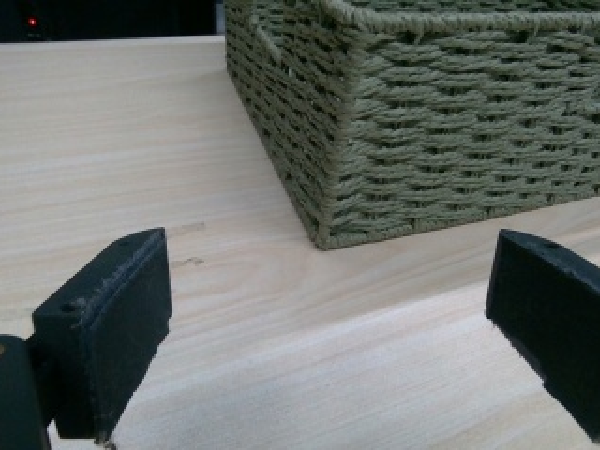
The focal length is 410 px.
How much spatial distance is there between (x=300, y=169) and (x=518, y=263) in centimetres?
16.2

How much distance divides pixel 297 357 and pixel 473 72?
6.15 inches

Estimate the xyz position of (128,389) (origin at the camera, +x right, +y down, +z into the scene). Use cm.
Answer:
(-3.4, 3.3, 8.1)

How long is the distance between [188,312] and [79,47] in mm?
344

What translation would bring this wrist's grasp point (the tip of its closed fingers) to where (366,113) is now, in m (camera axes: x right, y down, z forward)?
(0.022, -0.058, 0.072)

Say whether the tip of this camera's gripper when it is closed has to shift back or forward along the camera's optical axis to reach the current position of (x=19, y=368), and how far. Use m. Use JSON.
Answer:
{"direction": "back", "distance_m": 0.055}

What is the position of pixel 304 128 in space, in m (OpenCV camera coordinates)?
(0.002, -0.053, 0.224)

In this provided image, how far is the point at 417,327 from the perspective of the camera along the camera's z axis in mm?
205

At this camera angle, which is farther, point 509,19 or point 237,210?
point 237,210

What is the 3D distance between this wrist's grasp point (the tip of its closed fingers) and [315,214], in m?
0.115

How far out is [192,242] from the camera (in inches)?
9.11

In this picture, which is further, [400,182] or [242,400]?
[400,182]

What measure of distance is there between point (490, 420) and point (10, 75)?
436mm

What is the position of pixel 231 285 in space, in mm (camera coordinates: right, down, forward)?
(-36, 32, 213)

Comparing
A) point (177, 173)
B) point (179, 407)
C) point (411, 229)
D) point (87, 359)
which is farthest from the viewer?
point (177, 173)

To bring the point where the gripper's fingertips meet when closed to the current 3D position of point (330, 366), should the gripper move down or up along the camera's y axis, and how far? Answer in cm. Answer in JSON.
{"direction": "down", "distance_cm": 5.7}

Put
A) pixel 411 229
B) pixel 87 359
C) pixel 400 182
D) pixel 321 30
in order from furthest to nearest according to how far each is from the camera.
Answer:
pixel 411 229 → pixel 400 182 → pixel 321 30 → pixel 87 359

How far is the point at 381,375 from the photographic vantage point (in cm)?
18.5

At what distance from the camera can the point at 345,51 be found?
171 mm

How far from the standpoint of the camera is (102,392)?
0.071 metres

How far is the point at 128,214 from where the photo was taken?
0.243 meters

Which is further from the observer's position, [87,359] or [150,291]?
[150,291]

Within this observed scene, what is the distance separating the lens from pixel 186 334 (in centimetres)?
19.1

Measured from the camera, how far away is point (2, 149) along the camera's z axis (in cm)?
27.7

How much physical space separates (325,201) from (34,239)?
16.3 centimetres

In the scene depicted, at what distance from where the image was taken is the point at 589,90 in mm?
224

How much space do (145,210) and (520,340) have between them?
0.215 metres
